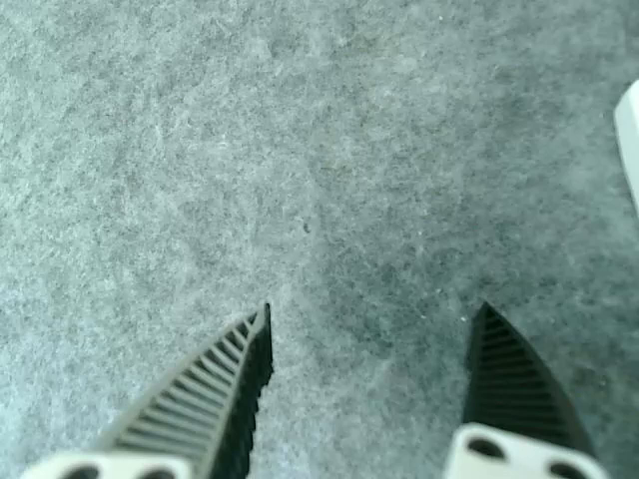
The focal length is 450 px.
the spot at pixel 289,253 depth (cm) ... 16.1
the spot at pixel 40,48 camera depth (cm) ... 22.8
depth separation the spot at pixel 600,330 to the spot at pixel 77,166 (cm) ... 8.1
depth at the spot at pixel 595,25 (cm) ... 13.7
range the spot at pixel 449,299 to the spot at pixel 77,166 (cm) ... 17.1
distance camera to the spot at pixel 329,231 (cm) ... 15.7
